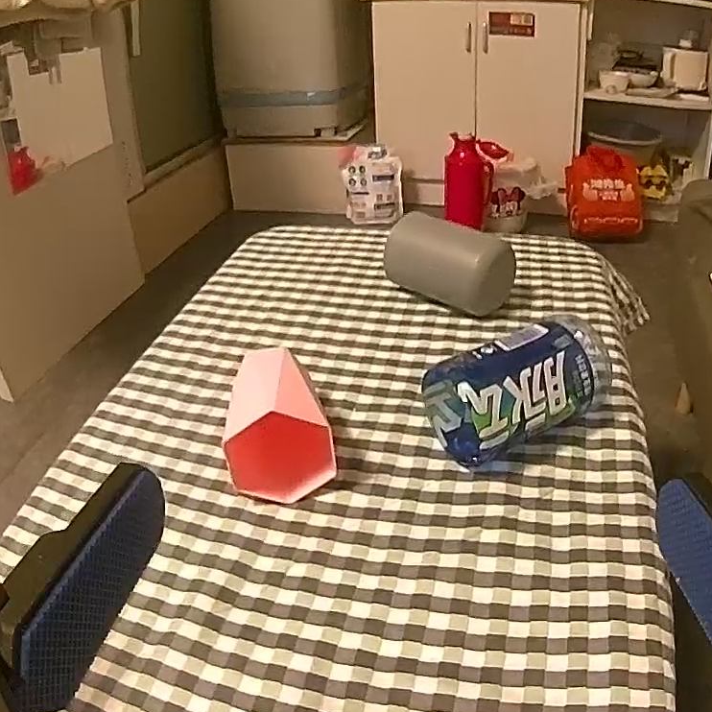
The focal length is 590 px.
Question: If the blue bottle at 511,390 is to end up where the pink hexagonal cup is now, must it go right or left in the camera view?
Answer: left

Question: In a left-right flipped copy of this picture, which side would the blue bottle at 511,390 be on relative to the pink hexagonal cup, left or right?
Answer: left

